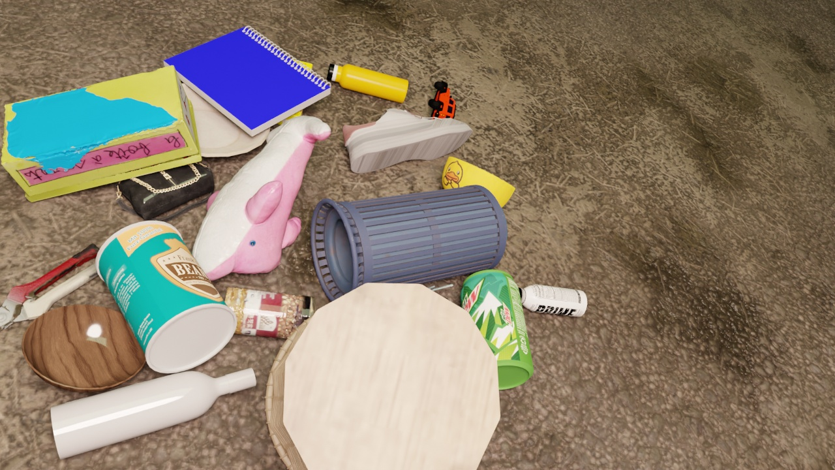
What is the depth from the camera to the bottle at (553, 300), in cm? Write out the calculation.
Opposite edges: (520, 296), (587, 304)
True size parallel to the image plane ≈ 10.0 cm
Apparent size = √((587 - 520)² + (304 - 296)²) = 67 px
Focal length ≈ 600 px
Distance = focal length · true size / apparent size = 600 · 10.0 / 67 = 89.6 cm
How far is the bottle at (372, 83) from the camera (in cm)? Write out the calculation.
Opposite edges: (328, 71), (407, 92)
True size parallel to the image plane ≈ 14.7 cm
Apparent size = √((407 - 328)² + (92 - 71)²) = 82 px
Distance = focal length · true size / apparent size = 600 · 14.7 / 82 = 107.6 cm
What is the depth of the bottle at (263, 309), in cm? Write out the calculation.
Opposite edges: (224, 300), (313, 311)
True size parallel to the image plane ≈ 11.0 cm
Apparent size = √((313 - 224)² + (311 - 300)²) = 90 px
Distance = focal length · true size / apparent size = 600 · 11.0 / 90 = 73.3 cm
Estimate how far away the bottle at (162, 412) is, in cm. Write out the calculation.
Opposite edges: (53, 434), (255, 374)
True size parallel to the image plane ≈ 22.3 cm
Apparent size = √((255 - 53)² + (434 - 374)²) = 211 px
Distance = focal length · true size / apparent size = 600 · 22.3 / 211 = 63.4 cm
